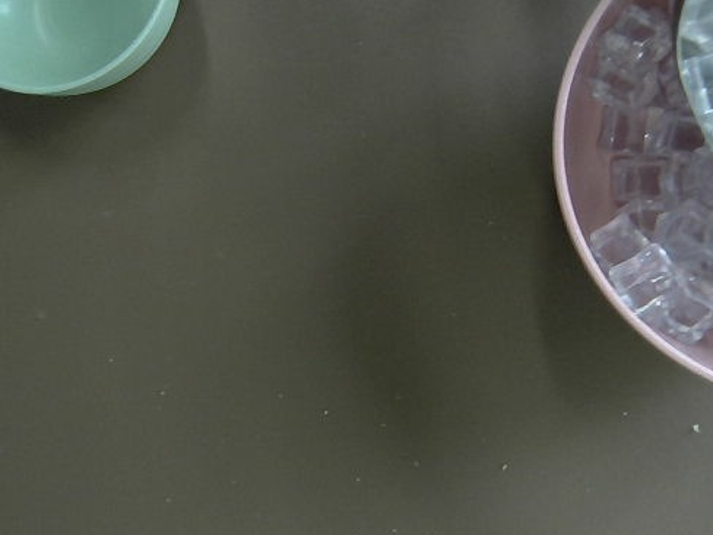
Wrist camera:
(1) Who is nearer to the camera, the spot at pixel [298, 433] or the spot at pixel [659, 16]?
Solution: The spot at pixel [659, 16]
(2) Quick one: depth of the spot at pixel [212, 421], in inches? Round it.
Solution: Around 15 inches
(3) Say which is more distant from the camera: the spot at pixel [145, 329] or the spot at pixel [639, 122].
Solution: The spot at pixel [145, 329]
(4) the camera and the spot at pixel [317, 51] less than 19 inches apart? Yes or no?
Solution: Yes
